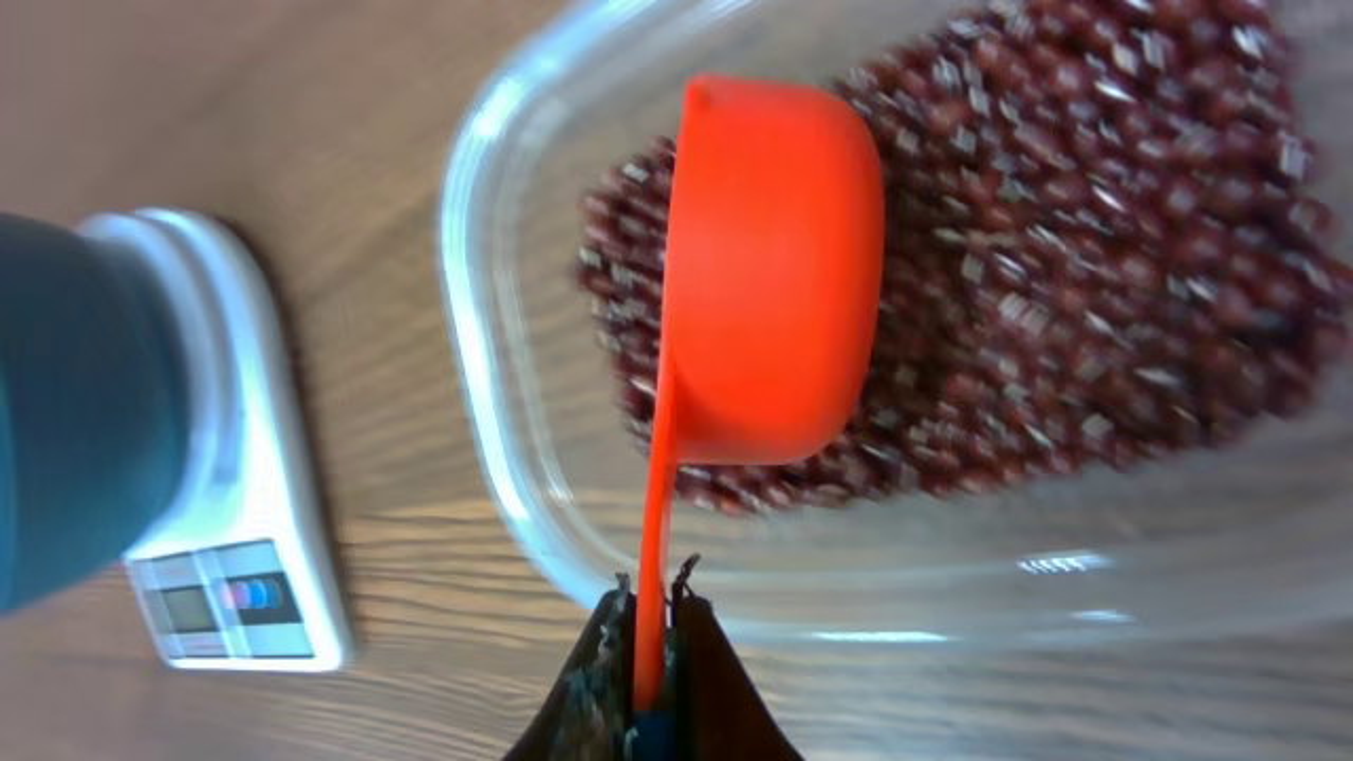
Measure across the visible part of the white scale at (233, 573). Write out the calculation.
Physical size ~ 21.7 cm
Edge pixels: (147, 209), (254, 668)
Apparent size = sqrt((254 - 147)**2 + (668 - 209)**2) = 471 px
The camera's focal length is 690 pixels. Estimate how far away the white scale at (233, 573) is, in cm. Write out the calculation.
Depth = focal length * physical size / apparent size = 690 * 21.7 / 471 = 31.8 cm
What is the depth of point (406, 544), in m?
0.277
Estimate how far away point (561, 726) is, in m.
0.060
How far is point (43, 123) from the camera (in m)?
0.428
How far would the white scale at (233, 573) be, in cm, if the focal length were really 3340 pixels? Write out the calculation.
Depth = focal length * physical size / apparent size = 3340 * 21.7 / 471 = 153.9 cm
